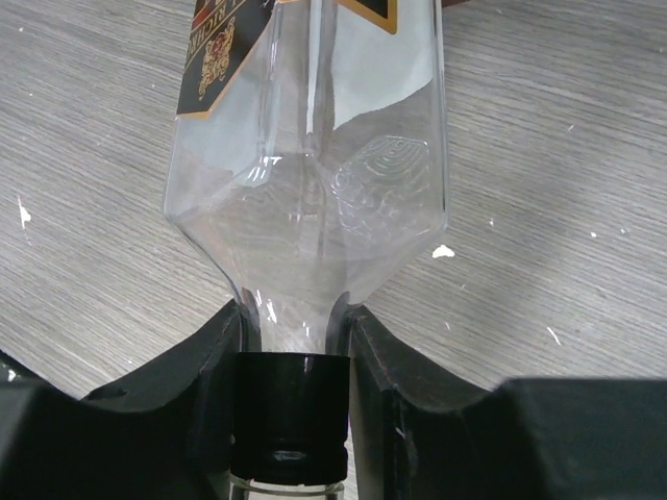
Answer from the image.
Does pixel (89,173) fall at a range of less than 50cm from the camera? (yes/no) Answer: yes
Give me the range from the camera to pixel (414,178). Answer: about 13.2cm
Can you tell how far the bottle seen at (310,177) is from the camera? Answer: about 11.9cm
